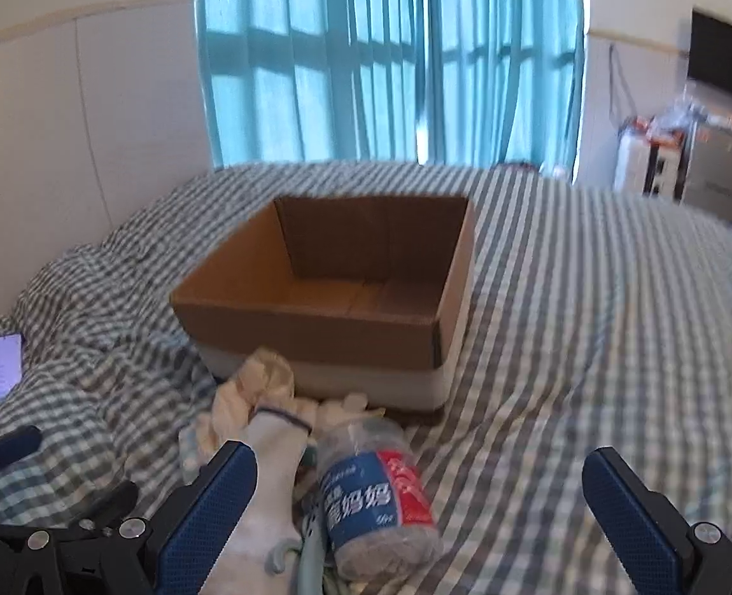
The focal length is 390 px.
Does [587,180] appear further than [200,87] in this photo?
Yes

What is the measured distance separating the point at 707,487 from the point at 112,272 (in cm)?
77.9

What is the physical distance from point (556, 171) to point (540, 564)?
2369mm

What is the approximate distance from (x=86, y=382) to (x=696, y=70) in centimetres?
246.3

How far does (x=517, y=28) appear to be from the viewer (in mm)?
1739

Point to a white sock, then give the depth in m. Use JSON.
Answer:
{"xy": [266, 498], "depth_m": 0.197}

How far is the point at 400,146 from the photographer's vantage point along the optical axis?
79.01 inches

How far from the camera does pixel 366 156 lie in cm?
162.8

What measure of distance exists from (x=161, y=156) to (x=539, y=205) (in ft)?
2.63

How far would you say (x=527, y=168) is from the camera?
2086 mm

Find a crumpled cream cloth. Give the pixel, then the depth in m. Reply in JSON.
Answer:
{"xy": [256, 390], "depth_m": 0.267}

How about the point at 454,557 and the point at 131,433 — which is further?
the point at 131,433

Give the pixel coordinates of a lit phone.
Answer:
[2, 371]

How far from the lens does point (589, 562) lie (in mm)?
159

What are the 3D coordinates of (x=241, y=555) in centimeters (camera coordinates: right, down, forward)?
(-6.9, 12.9, 16.3)

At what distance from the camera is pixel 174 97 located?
76.8 cm

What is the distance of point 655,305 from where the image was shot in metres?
0.33

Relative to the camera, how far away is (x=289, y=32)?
1.09 m

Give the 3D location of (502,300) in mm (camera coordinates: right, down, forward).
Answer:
(141, 1, 390)

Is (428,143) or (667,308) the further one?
(428,143)
